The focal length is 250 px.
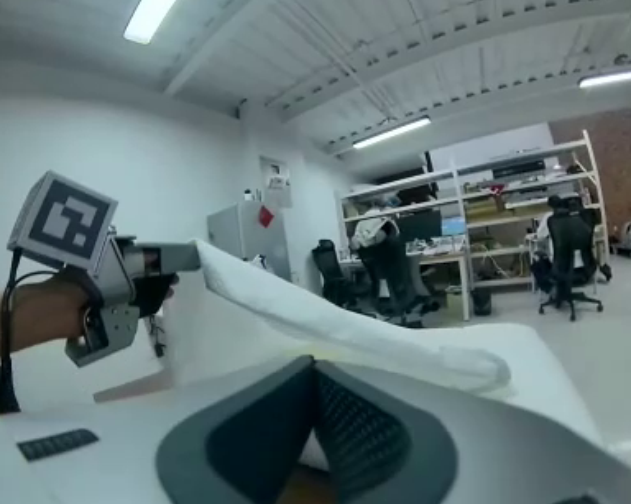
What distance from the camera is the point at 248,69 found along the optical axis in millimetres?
1990

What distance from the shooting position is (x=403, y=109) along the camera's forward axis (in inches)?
122.77

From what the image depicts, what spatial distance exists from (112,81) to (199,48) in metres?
0.816

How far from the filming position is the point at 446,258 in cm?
239.0

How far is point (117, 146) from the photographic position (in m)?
1.502

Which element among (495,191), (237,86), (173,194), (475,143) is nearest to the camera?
(173,194)

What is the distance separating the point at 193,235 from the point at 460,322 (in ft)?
8.966

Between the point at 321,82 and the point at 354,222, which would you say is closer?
the point at 321,82

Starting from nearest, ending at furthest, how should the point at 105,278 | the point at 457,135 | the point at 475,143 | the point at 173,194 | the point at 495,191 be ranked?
the point at 105,278, the point at 173,194, the point at 495,191, the point at 457,135, the point at 475,143

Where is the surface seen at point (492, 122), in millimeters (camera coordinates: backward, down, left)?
(-2939, -1914, -2653)

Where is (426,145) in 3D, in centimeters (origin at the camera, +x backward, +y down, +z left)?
(-358.1, -171.6, -180.2)

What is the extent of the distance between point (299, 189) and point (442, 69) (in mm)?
2237

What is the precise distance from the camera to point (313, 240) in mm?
3102

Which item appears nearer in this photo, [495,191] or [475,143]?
[495,191]

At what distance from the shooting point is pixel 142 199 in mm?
1668

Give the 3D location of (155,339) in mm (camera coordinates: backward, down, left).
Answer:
(-1646, 680, 1223)

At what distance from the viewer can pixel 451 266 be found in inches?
123.26

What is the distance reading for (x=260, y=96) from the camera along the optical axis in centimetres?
246.6

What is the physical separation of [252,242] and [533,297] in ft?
10.378

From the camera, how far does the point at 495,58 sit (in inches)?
75.29

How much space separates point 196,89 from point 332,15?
151.1 cm

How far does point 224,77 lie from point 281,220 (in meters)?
1.573

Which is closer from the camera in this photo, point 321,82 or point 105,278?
point 105,278
